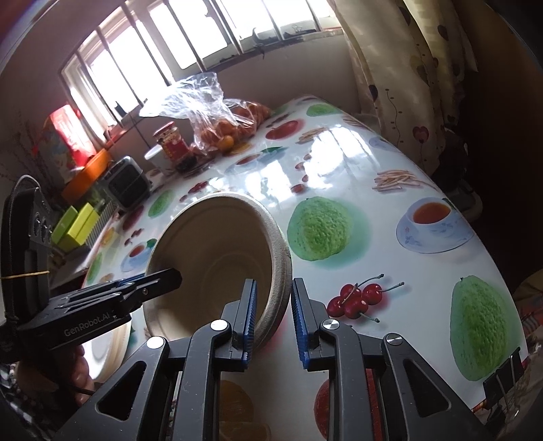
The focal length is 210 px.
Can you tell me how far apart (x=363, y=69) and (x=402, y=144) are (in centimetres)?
20.7

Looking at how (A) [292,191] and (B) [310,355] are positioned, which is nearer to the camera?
(B) [310,355]

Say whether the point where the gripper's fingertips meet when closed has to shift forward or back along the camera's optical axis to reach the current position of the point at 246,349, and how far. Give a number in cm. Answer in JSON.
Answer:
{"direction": "back", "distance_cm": 5.8}

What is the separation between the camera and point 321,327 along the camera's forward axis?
7.5 cm

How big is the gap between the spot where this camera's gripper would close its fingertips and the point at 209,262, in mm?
84

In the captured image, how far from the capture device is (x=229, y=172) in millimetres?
396

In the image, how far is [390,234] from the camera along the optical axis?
179 mm

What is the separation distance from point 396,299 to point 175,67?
0.920 metres

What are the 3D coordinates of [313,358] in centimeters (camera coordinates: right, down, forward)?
(1.5, 4.6, 6.5)

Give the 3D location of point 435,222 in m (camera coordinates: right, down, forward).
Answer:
(0.164, -0.009, 0.162)

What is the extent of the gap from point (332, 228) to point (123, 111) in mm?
917

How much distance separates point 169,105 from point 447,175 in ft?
2.792

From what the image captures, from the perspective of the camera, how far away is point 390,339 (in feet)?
0.210

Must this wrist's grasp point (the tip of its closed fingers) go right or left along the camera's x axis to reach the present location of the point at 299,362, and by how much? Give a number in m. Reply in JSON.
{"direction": "right", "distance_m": 0.022}

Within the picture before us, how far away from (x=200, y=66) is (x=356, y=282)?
0.773m

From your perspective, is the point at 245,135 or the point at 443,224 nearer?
the point at 443,224

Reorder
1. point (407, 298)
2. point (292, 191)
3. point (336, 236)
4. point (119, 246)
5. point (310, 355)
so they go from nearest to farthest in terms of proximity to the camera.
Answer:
point (310, 355), point (407, 298), point (336, 236), point (292, 191), point (119, 246)

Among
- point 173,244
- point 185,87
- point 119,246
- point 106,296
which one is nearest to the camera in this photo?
point 106,296

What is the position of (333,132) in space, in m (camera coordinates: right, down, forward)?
(0.114, -0.180, 0.339)

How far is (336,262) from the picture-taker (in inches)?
7.49

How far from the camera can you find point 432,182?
201 millimetres

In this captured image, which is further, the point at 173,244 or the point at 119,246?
the point at 119,246

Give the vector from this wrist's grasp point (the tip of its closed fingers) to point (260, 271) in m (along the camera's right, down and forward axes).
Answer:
(-0.010, -0.004, 0.038)

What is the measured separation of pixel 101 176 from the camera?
24.76 inches

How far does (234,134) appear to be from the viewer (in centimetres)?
46.2

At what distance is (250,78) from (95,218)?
0.741m

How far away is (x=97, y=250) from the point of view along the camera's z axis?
464 millimetres
